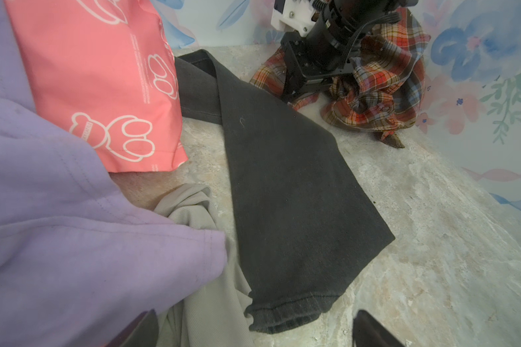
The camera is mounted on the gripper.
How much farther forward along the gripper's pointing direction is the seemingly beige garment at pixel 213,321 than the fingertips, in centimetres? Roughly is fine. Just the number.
6
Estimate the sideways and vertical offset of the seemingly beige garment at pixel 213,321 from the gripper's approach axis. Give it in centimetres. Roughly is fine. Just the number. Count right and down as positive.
-3, 8
